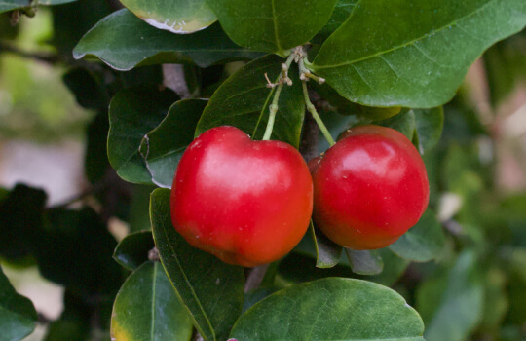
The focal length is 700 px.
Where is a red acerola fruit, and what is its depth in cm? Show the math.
Pixel: (242, 197)
Endpoints: (177, 170), (308, 225)
Size in the image = √((308 − 177)² + (225 − 170)²) = 142 px
Physical size ≈ 2.2 cm
Depth = focal length × physical size / size in the image = 700 × 2.2 / 142 = 10.8 cm
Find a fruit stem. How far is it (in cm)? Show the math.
Pixel: (277, 94)
Endpoints: (264, 140), (291, 54)
Size in the image = √((291 − 264)² + (140 − 54)²) = 90 px
Physical size ≈ 1.5 cm
Depth = focal length × physical size / size in the image = 700 × 1.5 / 90 = 11.7 cm
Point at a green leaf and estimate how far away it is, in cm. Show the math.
Pixel: (153, 44)
Endpoints: (81, 40), (258, 54)
Size in the image = √((258 − 81)² + (54 − 40)²) = 178 px
Physical size ≈ 3.3 cm
Depth = focal length × physical size / size in the image = 700 × 3.3 / 178 = 13.0 cm
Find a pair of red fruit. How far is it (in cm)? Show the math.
Pixel: (285, 188)
Endpoints: (170, 202), (428, 184)
Size in the image = √((428 − 170)² + (202 − 184)²) = 259 px
Physical size ≈ 4.1 cm
Depth = focal length × physical size / size in the image = 700 × 4.1 / 259 = 11.1 cm
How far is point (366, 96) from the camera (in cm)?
11.8
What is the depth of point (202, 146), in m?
0.112
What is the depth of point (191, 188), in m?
0.110
